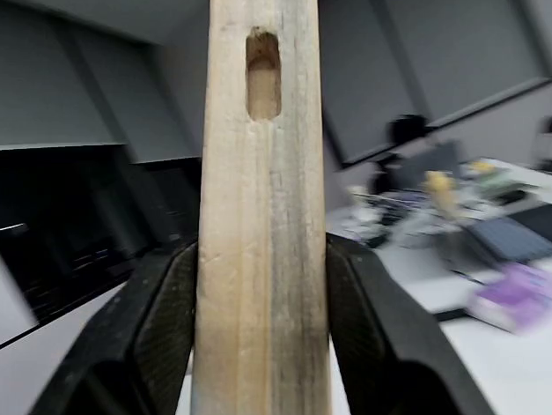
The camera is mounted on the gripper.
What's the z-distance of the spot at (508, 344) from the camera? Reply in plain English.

The distance from the camera to the spot at (508, 344) is 42.3 centimeters.

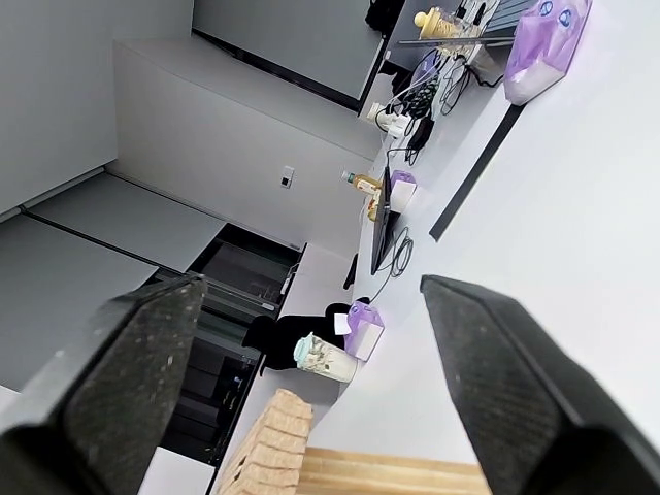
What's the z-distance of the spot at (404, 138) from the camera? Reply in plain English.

The distance from the camera to the spot at (404, 138) is 128.4 centimeters.

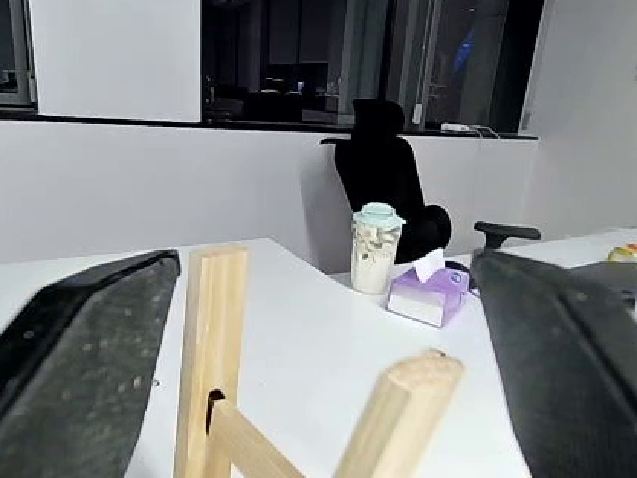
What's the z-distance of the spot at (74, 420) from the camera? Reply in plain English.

The distance from the camera to the spot at (74, 420) is 6.6 centimeters.

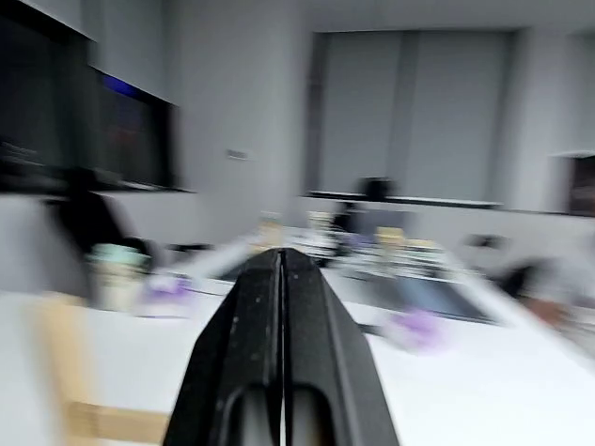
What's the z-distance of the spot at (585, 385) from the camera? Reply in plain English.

The distance from the camera to the spot at (585, 385) is 52.7 centimeters.

